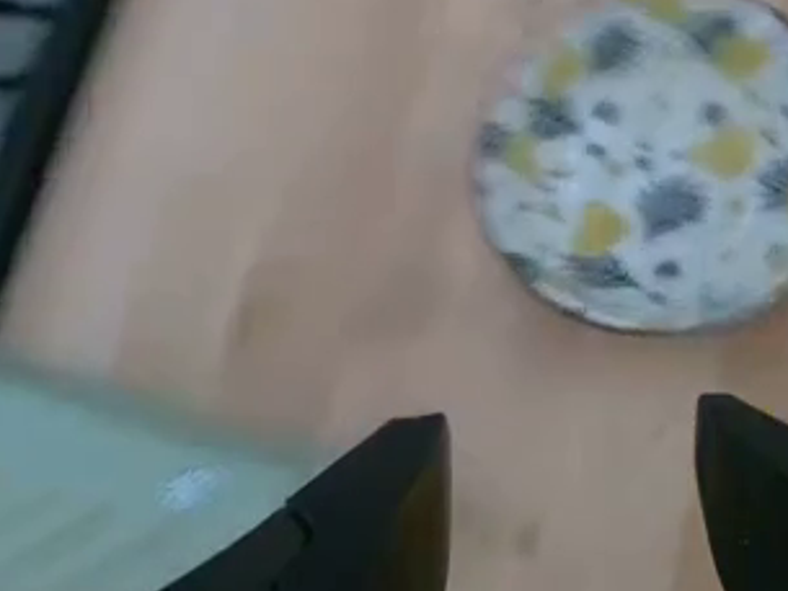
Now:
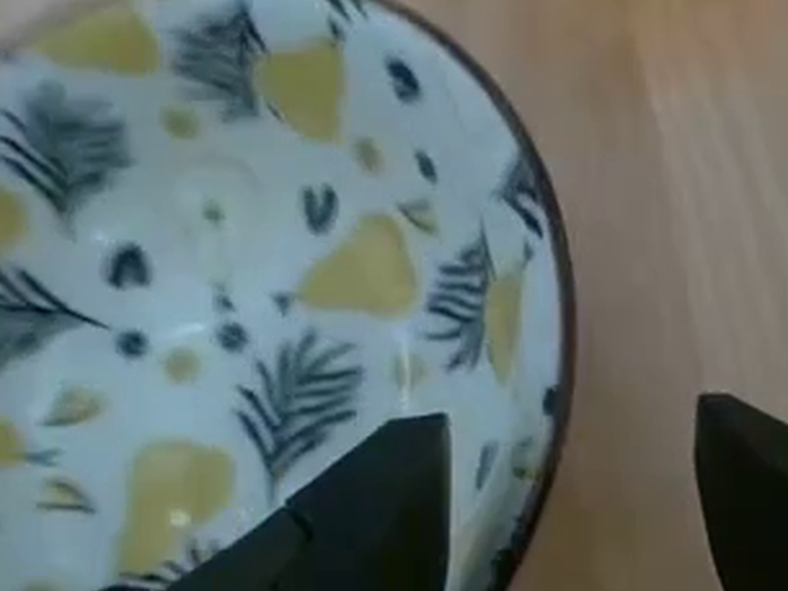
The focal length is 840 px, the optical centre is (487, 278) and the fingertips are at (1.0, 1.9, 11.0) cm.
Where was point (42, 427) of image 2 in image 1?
[549, 175]
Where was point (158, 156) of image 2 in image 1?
[652, 65]
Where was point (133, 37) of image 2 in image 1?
[672, 6]
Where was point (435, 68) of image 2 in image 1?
out of view
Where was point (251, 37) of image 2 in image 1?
[728, 25]
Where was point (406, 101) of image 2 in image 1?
out of view
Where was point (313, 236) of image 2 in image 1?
[706, 126]
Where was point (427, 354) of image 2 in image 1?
[750, 201]
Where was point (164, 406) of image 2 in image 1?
[601, 184]
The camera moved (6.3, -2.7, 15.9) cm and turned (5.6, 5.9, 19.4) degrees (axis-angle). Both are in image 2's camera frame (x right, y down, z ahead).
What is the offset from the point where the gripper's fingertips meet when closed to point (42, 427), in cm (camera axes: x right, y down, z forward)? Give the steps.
In image 1: (549, 175)
Lens distortion: small
With the camera's turn undone = (549, 175) rotated by (-5.6, -5.9, -19.4) degrees = (440, 256)
Disparity in x = 440 - 42 = 398 px
Pixels from centre = 440 - 487 = -47 px
Depth = (focal length × move right - pixels from centre × move ahead) / disparity = (840 × 6.3 - (-47) × 15.9) / 398 = (5292 - (-747.3)) / 398 = 6039.3 / 398 = 15.2 cm
Right of the camera = (x - centre x) × depth / focal length = (42 - 487) × 15.2 / 840 = -8.1 cm
Down from the camera = (y - centre y) × depth / focal length = (427 - 278) × 15.2 / 840 = 2.7 cm
Offset = (right, down, depth) - fingertips = (-8.1, 2.7, 15.2) - (1.0, 1.9, 11.0) = (-9.1, 0.8, 4.2) cm
Is that point where the fingertips would close? no
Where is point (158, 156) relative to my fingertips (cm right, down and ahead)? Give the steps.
In image 1: (652, 65)
Lens distortion: small
With the camera's turn undone = (652, 65) rotated by (-5.6, -5.9, -19.4) degrees = (499, 124)
Disparity in x = 499 - 158 = 341 px
Pixels from centre = 499 - 487 = 12 px
Depth = (focal length × move right - pixels from centre × move ahead) / disparity = (840 × 6.3 - 12 × 15.9) / 341 = (5292 - 190.8) / 341 = 5101.2 / 341 = 15.0 cm
Right of the camera = (x - centre x) × depth / focal length = (158 - 487) × 15.0 / 840 = -5.9 cm
Down from the camera = (y - centre y) × depth / focal length = (156 - 278) × 15.0 / 840 = -2.2 cm
Offset = (right, down, depth) - fingertips = (-5.9, -2.2, 15.0) - (1.0, 1.9, 11.0) = (-6.9, -4.1, 4.0) cm
Is that point where the fingertips would close? no
